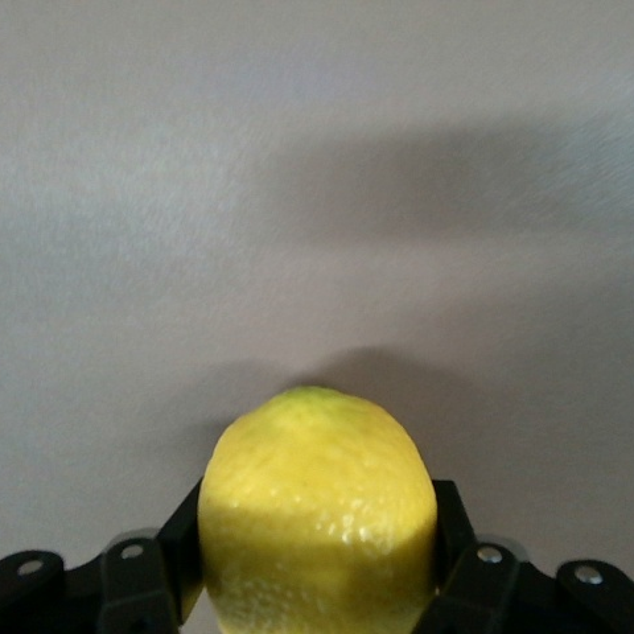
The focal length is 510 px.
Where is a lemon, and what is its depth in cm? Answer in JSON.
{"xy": [318, 509], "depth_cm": 11.2}
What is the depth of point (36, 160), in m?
0.15
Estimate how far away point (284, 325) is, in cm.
16.1
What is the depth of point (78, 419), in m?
0.17
